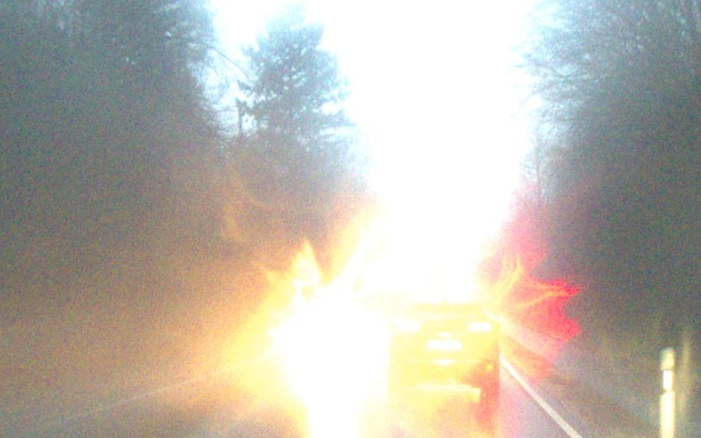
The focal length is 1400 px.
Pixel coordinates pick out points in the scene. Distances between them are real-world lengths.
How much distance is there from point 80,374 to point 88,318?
17195mm

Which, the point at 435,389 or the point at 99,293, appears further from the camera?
the point at 99,293

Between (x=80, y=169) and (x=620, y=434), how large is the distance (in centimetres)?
2556

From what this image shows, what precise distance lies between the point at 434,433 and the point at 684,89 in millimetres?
21067

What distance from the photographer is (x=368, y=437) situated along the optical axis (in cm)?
2068

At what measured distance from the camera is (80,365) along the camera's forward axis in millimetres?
39882

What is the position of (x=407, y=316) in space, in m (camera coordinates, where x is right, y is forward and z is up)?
(0.85, 20.91, -1.39)

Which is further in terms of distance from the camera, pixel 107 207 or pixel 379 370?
pixel 107 207

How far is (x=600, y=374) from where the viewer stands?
48.9ft

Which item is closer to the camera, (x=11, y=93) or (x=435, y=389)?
(x=435, y=389)

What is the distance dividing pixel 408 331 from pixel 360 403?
1.26m

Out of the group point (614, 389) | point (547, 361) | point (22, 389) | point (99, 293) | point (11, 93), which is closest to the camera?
point (614, 389)

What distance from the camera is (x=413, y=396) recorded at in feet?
68.2

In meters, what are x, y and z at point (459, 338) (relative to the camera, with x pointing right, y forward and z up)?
(1.64, 20.73, -1.70)

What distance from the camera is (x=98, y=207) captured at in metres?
56.3

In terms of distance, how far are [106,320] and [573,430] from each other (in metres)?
40.4

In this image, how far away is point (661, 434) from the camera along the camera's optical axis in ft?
48.3

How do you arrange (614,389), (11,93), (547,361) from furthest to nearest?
(11,93)
(547,361)
(614,389)

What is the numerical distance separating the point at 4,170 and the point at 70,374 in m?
5.57

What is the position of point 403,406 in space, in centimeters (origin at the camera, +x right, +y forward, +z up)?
(79, 2077, -266)

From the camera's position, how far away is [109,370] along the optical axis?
41490 mm

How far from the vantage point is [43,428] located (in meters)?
18.7

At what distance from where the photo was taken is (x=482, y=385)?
2075 centimetres
